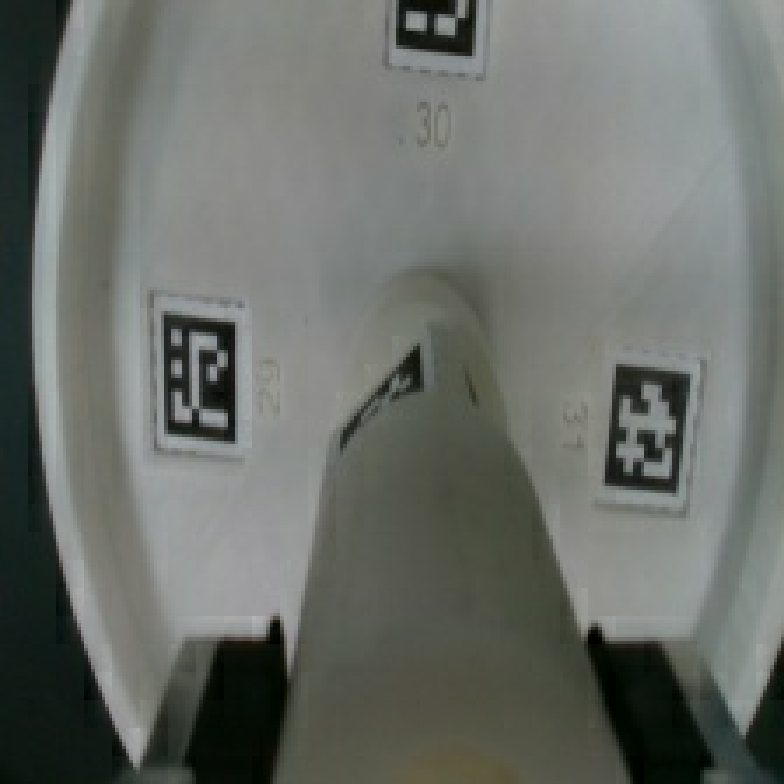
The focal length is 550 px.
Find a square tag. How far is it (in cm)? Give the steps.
Position in the image: (201, 372)
Edges: (155, 376), (250, 376)
Size in the image = 250 − 155 = 95 px
Actual size ≈ 2.7 cm
Depth = focal length × actual size / size in the image = 550 × 2.7 / 95 = 15.6 cm
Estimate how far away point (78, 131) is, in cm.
13.9
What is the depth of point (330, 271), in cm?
15.3
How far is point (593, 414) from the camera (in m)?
0.156
